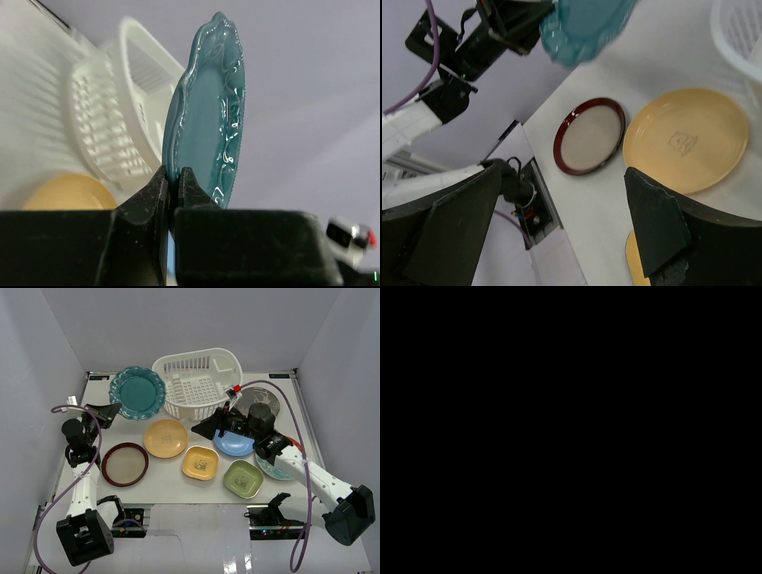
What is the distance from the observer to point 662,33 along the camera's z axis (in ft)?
1.836

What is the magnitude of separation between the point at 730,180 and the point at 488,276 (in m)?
0.577

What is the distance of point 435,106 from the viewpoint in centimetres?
38.3

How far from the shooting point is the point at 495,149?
33.26 inches

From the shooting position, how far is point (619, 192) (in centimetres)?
44.6

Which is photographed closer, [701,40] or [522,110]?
[701,40]

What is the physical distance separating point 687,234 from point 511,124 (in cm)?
80.5

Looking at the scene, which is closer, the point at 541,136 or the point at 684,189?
the point at 684,189

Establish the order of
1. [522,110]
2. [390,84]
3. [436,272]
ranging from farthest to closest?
[522,110], [390,84], [436,272]

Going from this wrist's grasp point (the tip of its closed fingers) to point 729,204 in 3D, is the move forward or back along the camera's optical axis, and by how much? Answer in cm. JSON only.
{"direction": "forward", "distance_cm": 17.5}

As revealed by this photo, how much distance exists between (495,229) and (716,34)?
2.121ft

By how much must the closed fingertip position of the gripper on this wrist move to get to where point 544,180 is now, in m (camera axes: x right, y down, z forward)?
(-0.064, 0.070, 0.451)

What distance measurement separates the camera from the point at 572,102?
0.669 meters

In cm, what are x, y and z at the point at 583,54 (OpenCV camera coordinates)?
(1.5, -11.9, 29.9)

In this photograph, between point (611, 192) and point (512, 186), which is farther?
point (512, 186)

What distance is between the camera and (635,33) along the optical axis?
2.054 feet

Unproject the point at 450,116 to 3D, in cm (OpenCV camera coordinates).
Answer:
(-21.1, -5.2, 40.1)

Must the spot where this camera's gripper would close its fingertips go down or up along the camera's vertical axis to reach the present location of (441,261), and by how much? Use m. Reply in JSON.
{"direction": "down", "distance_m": 0.026}

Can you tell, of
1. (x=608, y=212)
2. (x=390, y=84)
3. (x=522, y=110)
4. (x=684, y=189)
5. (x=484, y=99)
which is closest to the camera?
(x=684, y=189)

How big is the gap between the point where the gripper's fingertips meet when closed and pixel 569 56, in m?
0.217

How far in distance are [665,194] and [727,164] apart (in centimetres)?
30.2

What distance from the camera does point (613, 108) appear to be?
54.0 cm

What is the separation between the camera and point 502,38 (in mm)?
346

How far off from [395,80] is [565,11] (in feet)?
1.747

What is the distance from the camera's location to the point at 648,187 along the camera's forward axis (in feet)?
0.354

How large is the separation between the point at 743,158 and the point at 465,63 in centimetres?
46.5

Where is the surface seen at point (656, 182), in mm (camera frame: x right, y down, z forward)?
(42, 18, 116)
